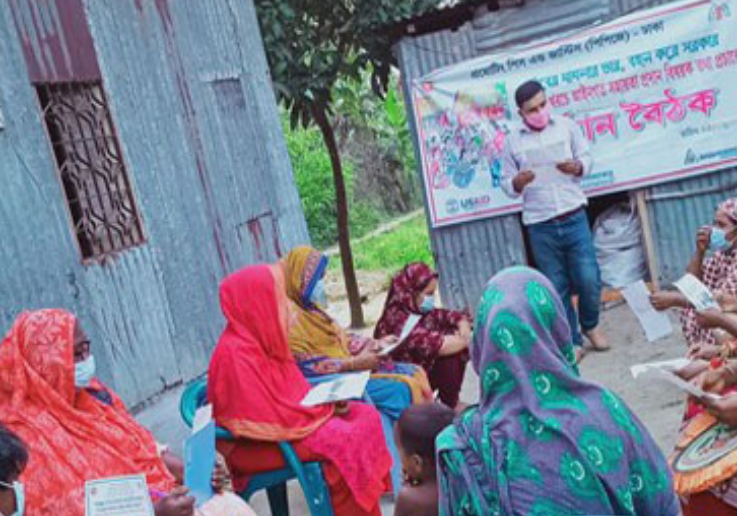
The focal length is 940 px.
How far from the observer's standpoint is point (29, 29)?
5495 millimetres

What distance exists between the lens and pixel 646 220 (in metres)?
8.00

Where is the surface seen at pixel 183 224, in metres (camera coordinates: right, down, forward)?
(-1.27, -0.23, 6.56)

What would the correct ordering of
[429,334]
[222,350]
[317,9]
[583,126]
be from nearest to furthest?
[222,350], [429,334], [583,126], [317,9]

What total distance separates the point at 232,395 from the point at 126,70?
116 inches

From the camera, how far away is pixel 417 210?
69.5ft

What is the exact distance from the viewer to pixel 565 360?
2374 mm

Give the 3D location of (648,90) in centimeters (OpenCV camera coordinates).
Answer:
(232, -138, 779)

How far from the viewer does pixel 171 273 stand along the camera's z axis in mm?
6316

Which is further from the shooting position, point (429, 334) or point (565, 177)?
point (565, 177)

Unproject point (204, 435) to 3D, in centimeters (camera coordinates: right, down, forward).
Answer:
(-64, 69, 365)

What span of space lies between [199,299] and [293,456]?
2.61 meters

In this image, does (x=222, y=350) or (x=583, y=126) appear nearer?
(x=222, y=350)

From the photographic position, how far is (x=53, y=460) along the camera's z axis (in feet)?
10.4

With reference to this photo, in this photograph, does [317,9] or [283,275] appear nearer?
[283,275]

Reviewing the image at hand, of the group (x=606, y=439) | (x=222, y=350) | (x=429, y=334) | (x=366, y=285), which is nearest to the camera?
(x=606, y=439)

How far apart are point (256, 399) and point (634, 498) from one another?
226 cm

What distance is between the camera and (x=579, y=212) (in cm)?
687

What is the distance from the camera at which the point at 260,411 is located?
4201 mm

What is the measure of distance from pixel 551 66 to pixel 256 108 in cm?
251

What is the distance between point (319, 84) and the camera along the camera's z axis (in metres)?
9.33

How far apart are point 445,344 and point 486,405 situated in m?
3.03

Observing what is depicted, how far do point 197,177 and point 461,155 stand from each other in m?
2.59
